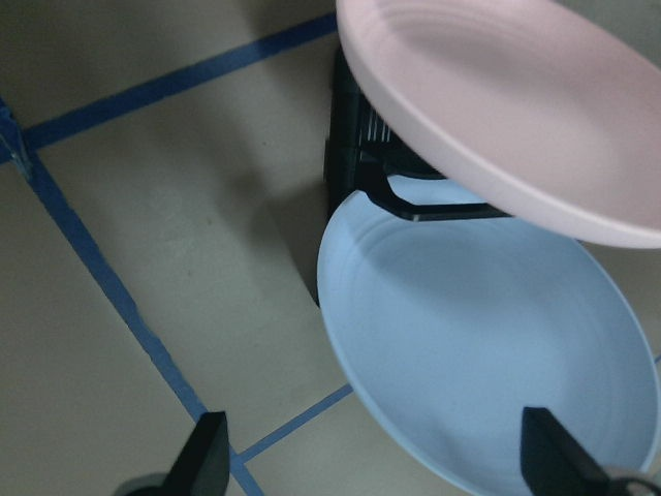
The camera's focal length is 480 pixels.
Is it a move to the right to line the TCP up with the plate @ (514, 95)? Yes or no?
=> yes
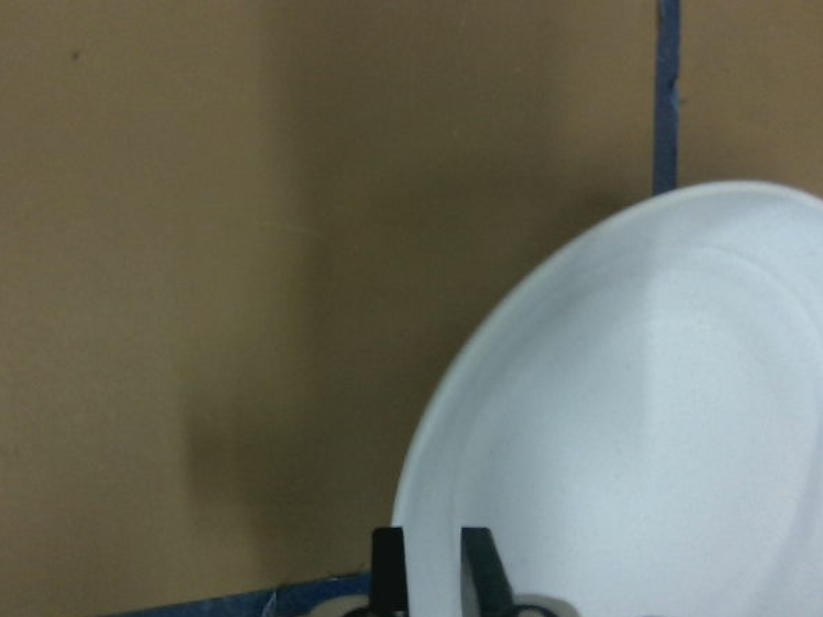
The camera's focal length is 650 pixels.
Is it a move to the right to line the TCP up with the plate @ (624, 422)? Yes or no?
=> yes
